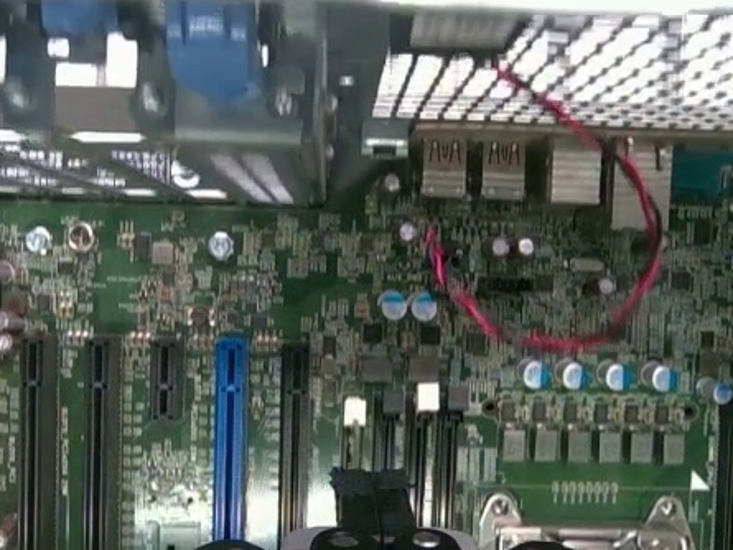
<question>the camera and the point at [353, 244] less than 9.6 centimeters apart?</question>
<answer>no</answer>
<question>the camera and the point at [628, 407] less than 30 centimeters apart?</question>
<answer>yes</answer>
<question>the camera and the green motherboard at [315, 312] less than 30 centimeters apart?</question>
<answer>yes</answer>
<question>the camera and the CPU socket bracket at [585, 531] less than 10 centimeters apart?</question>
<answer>no</answer>
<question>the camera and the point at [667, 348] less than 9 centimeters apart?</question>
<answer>no</answer>
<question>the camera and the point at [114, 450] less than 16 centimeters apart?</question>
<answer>no</answer>
